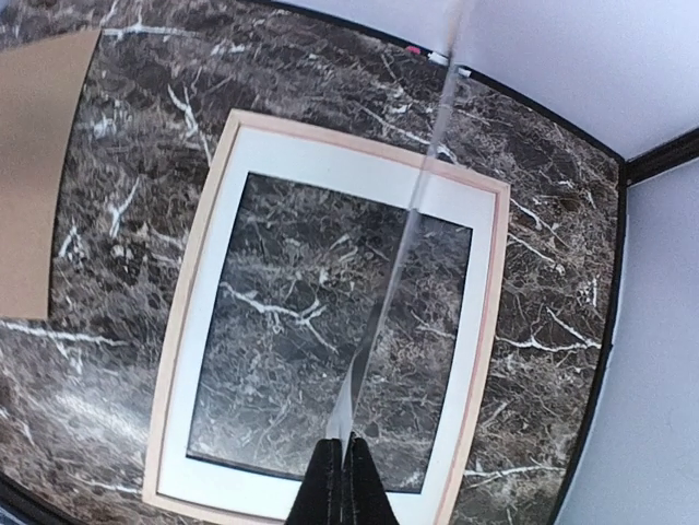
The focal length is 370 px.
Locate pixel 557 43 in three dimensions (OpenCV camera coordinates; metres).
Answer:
(0.275, -0.276, 0.360)

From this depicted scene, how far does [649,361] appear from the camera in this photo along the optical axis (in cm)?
37.1

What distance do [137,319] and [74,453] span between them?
18.2 cm

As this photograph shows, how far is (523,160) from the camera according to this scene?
0.439 meters

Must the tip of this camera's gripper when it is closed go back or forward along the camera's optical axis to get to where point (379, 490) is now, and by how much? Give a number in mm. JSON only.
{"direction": "back", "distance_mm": 26}

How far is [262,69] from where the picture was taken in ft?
1.333

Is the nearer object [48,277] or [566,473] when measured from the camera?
[48,277]

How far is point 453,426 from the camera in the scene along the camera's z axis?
0.367 m

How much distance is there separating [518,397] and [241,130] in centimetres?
43.7

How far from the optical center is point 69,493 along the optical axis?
0.300 m

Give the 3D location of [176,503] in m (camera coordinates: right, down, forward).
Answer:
(-0.169, 0.248, 0.308)

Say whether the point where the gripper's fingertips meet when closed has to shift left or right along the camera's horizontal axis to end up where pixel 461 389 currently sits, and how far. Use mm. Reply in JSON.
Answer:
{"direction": "right", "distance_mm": 131}

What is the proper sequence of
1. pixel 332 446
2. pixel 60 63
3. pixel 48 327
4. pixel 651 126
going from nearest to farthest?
pixel 332 446
pixel 48 327
pixel 60 63
pixel 651 126

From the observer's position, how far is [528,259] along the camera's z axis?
16.48 inches

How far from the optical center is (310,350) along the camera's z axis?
36.8cm

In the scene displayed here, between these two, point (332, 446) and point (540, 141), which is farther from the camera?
point (540, 141)

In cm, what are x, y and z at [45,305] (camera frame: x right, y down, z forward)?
(-32.7, 4.7, 32.7)

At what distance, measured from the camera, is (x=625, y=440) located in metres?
0.360

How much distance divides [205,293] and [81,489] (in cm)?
28.6

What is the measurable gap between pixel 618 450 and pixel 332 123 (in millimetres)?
564

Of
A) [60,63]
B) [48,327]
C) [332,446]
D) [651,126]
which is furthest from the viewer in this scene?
[651,126]

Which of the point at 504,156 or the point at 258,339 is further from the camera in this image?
the point at 504,156

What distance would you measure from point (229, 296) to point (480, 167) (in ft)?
1.067

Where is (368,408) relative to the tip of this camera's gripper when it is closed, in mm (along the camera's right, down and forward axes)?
(30, 98, 273)

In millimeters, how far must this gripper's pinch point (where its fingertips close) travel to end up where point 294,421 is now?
286

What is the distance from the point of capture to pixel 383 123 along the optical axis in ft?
1.368

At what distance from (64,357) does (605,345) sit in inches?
26.69
